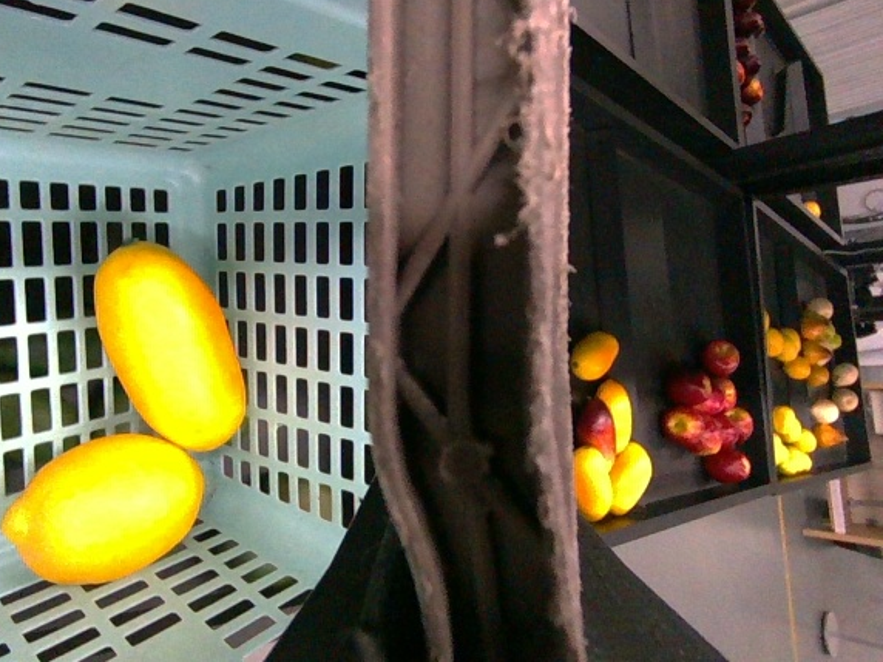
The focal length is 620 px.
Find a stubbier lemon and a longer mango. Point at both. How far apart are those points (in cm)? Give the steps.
Stubbier lemon: at (104, 508), depth ≈ 27.4 cm
Longer mango: at (170, 343), depth ≈ 29.0 cm
Gap across the image ≈ 7.7 cm
Depth gap = 29.0 - 27.4 = 1.6 cm
Straight-line distance = √(gap across the image² + depth gap²) = √(7.7² + 1.6²) = 7.9 cm
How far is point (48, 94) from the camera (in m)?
0.229
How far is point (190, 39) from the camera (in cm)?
19.2
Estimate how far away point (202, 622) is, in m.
0.263
